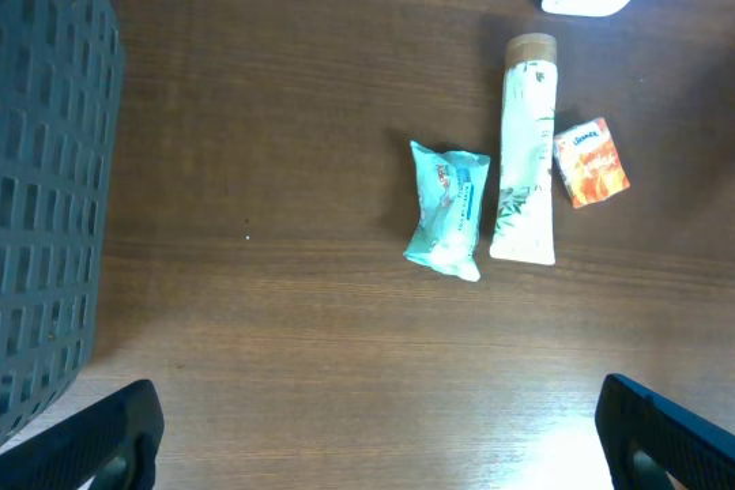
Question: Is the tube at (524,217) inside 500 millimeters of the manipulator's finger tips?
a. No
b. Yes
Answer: b. Yes

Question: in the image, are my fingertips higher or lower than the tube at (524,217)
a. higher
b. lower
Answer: b. lower

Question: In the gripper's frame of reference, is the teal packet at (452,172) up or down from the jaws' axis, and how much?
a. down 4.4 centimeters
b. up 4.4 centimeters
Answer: a. down 4.4 centimeters

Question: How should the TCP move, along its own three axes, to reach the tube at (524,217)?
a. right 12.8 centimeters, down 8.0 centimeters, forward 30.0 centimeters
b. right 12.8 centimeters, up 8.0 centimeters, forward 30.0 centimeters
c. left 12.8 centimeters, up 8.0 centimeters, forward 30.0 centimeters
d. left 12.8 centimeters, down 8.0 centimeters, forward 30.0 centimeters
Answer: a. right 12.8 centimeters, down 8.0 centimeters, forward 30.0 centimeters

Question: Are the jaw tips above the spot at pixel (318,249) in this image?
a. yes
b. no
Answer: b. no

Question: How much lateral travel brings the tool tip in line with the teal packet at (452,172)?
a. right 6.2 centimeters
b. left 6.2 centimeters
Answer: a. right 6.2 centimeters

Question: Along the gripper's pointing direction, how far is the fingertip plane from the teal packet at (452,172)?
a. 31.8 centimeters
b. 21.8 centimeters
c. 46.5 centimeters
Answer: a. 31.8 centimeters

